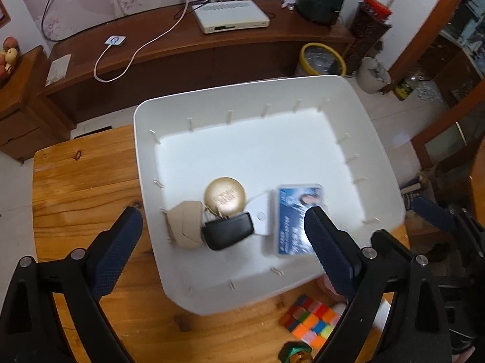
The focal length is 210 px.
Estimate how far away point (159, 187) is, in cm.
25.8
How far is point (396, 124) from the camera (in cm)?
113.1
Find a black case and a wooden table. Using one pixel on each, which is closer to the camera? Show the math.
Black case: at (228, 230), depth ≈ 21.8 cm
Wooden table: at (83, 182), depth ≈ 26.1 cm
Depths: 21.8 < 26.1
Closer to the camera: black case
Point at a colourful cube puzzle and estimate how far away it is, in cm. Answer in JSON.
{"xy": [311, 322], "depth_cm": 16.5}
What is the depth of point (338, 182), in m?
0.286
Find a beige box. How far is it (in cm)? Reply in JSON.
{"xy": [186, 223], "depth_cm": 22.9}
